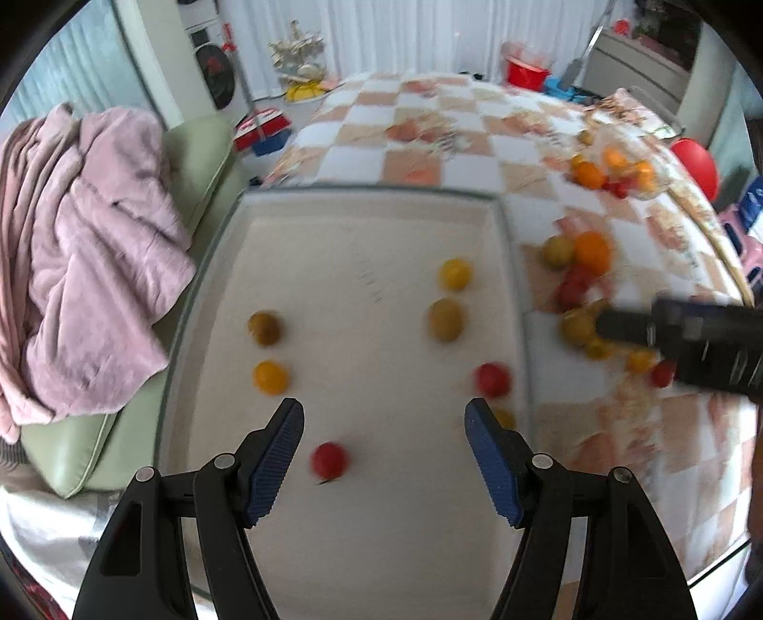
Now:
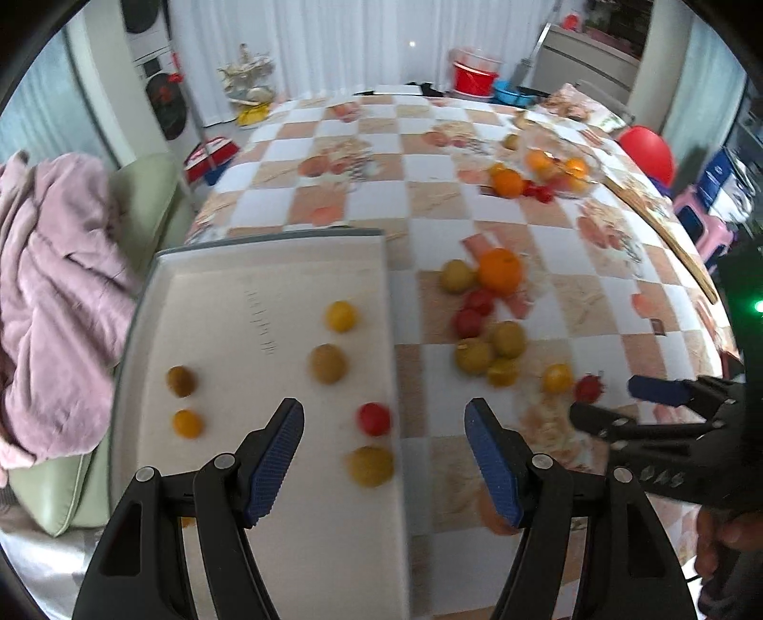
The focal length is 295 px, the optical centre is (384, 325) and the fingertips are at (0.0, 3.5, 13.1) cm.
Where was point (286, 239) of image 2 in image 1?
[392, 191]
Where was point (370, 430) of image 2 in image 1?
[489, 391]
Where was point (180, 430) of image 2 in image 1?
[261, 384]
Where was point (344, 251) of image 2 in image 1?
[455, 211]
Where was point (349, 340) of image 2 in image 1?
[465, 299]
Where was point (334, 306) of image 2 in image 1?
[448, 264]
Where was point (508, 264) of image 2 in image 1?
[601, 248]
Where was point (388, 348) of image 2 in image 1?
[512, 309]
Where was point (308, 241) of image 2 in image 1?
[416, 196]
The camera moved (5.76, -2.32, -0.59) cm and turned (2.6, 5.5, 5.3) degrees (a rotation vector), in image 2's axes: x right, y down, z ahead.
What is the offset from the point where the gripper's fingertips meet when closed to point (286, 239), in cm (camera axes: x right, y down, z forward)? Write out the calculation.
In image 1: (392, 191)
Lens distortion: too large to triangulate
Depth by eye ~ 21.7 cm
Right of the camera ~ -7.8 cm
Down from the camera ~ -6.8 cm
Offset = (right, down, depth) - fingertips = (-7.8, -6.8, 21.7) - (0.0, 3.5, 13.1) = (-7.8, -10.3, 8.6) cm
Between the fingers? no
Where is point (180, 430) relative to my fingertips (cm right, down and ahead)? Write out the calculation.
In image 1: (261, 384)
Lens distortion: too large to triangulate
Depth by eye ~ 15.4 cm
Right of the camera ~ -13.7 cm
Down from the camera ~ 7.0 cm
Offset = (right, down, depth) - fingertips = (-13.7, 7.0, 15.4) - (0.0, 3.5, 13.1) = (-13.7, 3.5, 2.3) cm
Between the fingers? no
